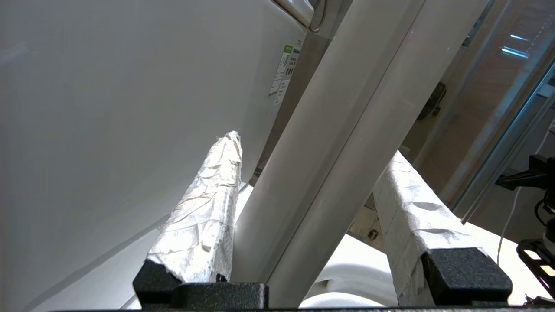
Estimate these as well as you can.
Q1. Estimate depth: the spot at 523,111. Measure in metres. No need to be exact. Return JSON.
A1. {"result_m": 0.96}

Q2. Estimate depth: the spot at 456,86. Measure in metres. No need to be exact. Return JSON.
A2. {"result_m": 1.31}

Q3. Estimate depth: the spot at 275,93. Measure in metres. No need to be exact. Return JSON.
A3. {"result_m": 0.38}

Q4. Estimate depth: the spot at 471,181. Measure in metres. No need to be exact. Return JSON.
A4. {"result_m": 1.04}

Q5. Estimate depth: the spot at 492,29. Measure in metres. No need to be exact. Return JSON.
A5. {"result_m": 1.21}

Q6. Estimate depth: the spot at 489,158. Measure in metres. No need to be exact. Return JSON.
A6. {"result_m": 1.02}

